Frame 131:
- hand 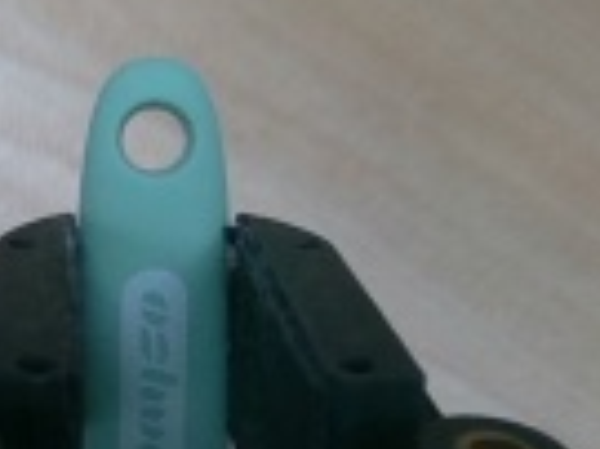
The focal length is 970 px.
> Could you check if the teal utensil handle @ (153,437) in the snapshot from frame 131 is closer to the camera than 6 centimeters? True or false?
false
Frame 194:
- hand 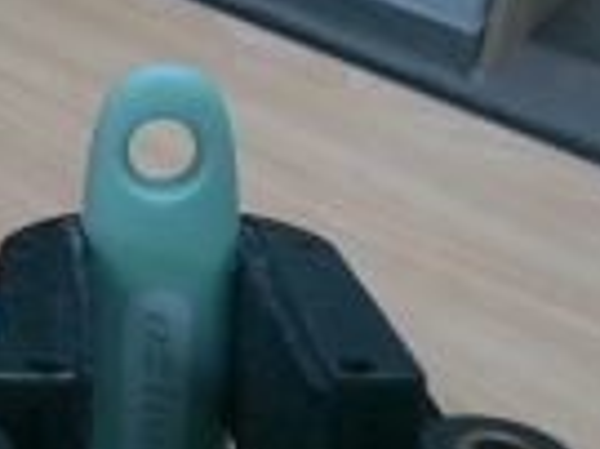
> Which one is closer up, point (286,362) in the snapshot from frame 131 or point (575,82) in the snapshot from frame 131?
point (286,362) in the snapshot from frame 131
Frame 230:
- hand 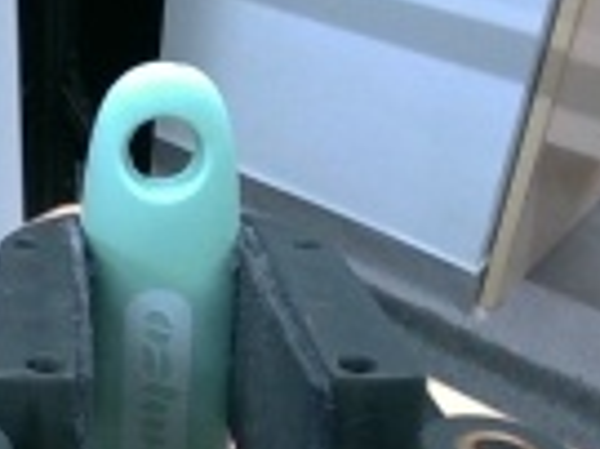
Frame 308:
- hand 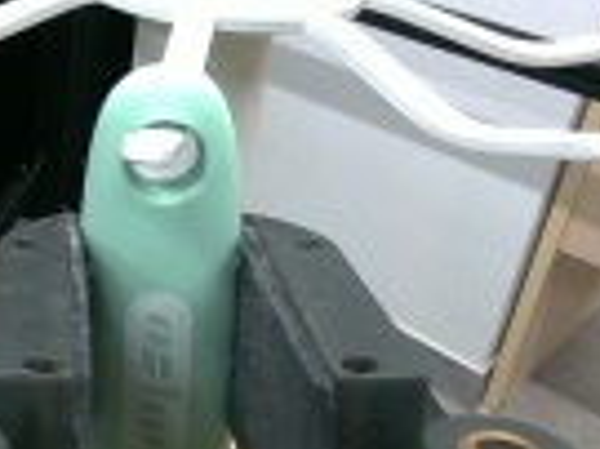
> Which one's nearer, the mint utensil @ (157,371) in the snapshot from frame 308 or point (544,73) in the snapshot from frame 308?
the mint utensil @ (157,371) in the snapshot from frame 308
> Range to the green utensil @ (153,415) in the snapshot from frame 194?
10.9 centimeters
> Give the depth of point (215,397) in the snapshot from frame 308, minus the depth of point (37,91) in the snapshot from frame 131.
-4.7 centimeters
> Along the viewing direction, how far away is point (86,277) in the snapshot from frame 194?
9.4 centimeters
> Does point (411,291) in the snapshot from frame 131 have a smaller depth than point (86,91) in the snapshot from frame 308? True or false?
true
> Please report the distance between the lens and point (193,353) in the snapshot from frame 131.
10.4 centimeters
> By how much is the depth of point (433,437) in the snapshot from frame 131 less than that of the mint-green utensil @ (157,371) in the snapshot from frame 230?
3.1 centimeters
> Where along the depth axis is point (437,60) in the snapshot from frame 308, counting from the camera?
155.5 centimeters
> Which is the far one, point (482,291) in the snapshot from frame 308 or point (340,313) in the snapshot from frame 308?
point (482,291) in the snapshot from frame 308
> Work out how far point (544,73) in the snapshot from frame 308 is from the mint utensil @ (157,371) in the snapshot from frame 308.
109.9 centimeters
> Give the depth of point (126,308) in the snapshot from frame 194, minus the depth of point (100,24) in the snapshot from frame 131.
-6.3 centimeters
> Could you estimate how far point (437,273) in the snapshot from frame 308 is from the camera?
169.5 centimeters
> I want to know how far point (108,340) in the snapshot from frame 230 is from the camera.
10.6 centimeters
